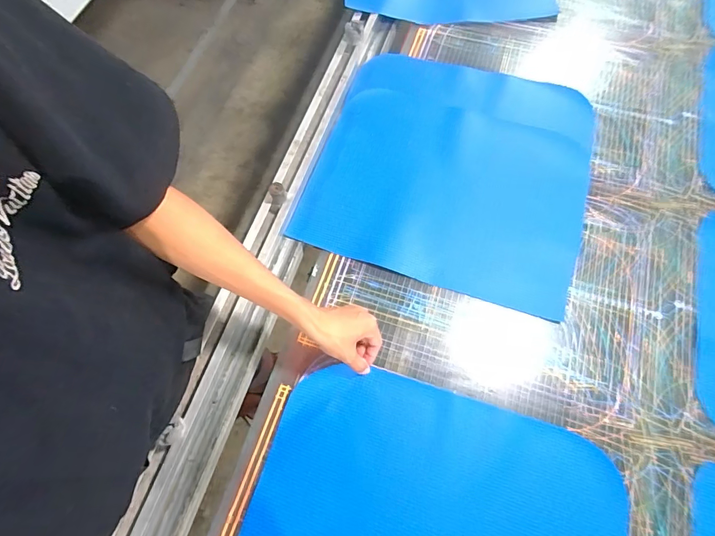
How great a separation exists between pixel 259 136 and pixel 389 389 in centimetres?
159.0

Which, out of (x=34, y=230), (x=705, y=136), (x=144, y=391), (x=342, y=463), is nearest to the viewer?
(x=34, y=230)

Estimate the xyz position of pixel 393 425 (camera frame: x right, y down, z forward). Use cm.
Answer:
(5.2, 22.8, 56.2)

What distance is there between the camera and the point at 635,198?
2.299 feet

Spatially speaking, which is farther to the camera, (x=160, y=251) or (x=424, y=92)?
(x=424, y=92)

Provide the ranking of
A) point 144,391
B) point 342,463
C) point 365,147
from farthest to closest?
point 365,147
point 342,463
point 144,391

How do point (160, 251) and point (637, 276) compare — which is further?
point (637, 276)

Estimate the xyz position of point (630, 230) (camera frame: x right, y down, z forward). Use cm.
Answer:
(47.2, -6.5, 67.2)

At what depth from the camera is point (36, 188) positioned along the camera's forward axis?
24.4cm

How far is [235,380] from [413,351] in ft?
0.899

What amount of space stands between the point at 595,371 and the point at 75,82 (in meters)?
0.688

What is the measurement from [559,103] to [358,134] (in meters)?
0.409

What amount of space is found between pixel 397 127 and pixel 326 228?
267 mm

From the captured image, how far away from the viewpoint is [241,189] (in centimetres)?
167.0

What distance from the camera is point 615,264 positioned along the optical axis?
0.648 metres

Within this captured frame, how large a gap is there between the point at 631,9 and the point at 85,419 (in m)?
1.258

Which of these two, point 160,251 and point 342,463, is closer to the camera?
point 160,251

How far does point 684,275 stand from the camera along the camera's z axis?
64.2 cm

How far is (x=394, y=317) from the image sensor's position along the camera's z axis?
0.620 meters

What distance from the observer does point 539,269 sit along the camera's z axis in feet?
2.112

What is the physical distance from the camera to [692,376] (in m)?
0.578

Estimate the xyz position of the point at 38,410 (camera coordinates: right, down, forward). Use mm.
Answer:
(-220, 98, 268)

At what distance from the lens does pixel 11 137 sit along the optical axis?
8.41 inches
